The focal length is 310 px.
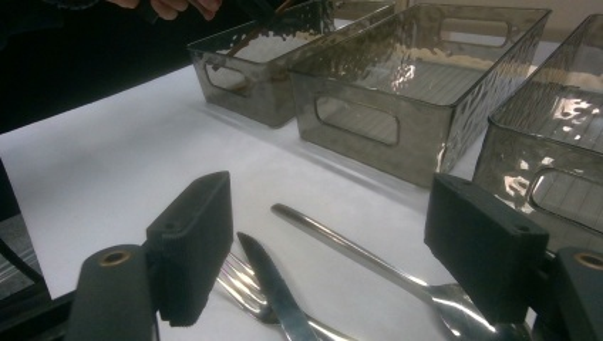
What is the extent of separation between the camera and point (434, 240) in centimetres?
9.7

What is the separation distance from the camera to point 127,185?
30.6 cm

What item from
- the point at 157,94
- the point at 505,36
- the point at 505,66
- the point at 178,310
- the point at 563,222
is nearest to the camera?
the point at 178,310

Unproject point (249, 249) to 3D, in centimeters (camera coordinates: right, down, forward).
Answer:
(-3.6, 5.5, 21.4)

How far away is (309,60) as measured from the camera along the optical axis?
11.98 inches

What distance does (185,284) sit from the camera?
6.7cm

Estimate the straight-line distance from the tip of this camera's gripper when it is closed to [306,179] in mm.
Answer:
167

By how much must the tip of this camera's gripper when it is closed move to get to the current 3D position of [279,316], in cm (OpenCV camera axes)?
(-2.1, 7.6, 6.2)

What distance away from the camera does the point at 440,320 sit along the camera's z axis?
0.567 ft

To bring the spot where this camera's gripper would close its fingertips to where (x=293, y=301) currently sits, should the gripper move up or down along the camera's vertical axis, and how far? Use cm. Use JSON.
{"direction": "down", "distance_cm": 7.0}

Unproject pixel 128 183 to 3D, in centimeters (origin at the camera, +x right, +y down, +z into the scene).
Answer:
(-17.2, 1.4, 30.7)

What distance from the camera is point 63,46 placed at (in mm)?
572

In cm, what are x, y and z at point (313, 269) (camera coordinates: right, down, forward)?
(0.8, 6.6, 20.8)

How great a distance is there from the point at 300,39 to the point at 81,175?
1.276 feet

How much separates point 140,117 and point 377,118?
0.32 metres

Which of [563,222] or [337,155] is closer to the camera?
[563,222]

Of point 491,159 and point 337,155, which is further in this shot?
point 337,155

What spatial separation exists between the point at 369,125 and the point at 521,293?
0.27 metres

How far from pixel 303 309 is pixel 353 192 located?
10.6cm

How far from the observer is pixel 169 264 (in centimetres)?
6.5

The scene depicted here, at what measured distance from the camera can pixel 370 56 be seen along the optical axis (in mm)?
386

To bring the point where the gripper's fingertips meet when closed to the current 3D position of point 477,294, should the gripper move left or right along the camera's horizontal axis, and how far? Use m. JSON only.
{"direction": "right", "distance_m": 0.036}

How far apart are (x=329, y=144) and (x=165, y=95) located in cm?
29.9

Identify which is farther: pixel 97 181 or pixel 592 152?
pixel 97 181

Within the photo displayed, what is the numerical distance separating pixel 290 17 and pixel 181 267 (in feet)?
1.67

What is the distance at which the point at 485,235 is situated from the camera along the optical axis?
74mm

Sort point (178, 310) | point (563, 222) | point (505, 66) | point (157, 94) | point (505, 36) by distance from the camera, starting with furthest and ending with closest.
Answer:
1. point (157, 94)
2. point (505, 36)
3. point (505, 66)
4. point (563, 222)
5. point (178, 310)
